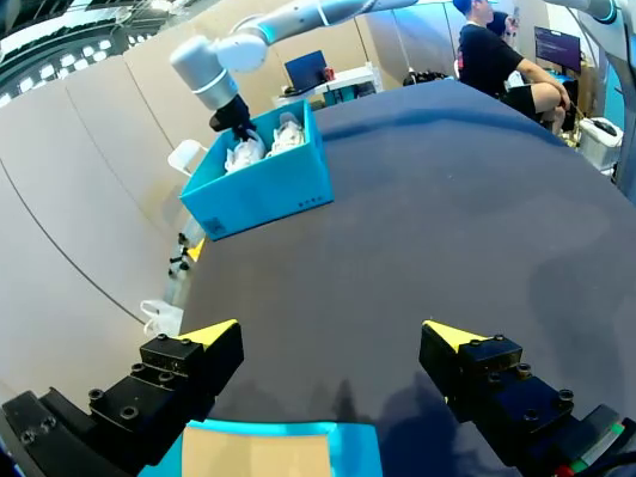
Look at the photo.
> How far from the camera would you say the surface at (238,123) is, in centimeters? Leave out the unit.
60.7
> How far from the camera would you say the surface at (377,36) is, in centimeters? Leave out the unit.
165.9
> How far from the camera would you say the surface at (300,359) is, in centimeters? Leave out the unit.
31.3
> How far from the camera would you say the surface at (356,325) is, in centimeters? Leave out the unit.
32.0
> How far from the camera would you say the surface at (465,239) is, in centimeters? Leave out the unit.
34.3
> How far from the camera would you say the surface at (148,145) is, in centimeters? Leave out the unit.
180.4
